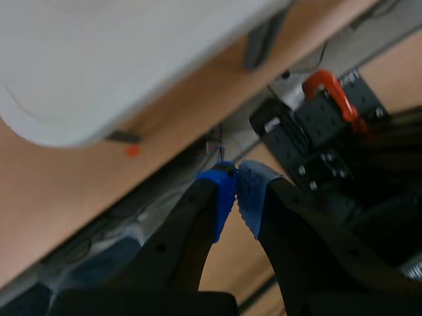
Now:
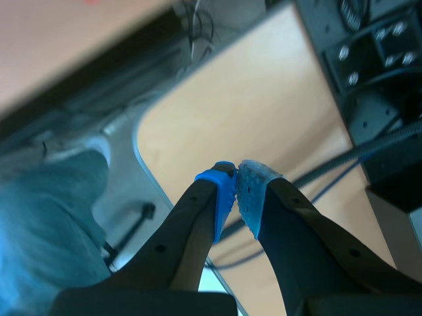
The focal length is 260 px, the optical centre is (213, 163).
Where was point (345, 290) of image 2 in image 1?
on the gripper
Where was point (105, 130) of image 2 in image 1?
[139, 217]
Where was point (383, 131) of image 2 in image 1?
[348, 217]
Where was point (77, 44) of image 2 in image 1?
[127, 181]
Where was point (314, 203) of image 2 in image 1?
hidden
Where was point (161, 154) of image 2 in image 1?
hidden
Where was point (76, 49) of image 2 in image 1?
[126, 184]
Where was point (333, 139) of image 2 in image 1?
hidden
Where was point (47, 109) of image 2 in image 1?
[100, 216]
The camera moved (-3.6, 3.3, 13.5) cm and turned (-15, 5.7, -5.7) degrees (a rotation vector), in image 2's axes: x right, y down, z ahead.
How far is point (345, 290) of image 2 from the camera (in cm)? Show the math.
Same point in image 1: it moves with the camera, so can't triangulate
Estimated depth ≈ 6.0 cm
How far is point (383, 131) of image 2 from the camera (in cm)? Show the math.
Same point in image 1: (348, 217)
Lens distortion: small
Corrected for the turn = (348, 217) rotated by (15, -5.7, 5.7) degrees = (312, 158)
Parallax in x = 312 − 383 = -71 px
Pixels from centre = 312 − 213 = 99 px
Depth = (focal length × move right − pixels from centre × move ahead) / parallax = (260 × (-3.6) − 99 × 13.5) / (-71) = (-936 − 1336.5) / (-71) = -2272.5 / (-71) = 32.0 cm
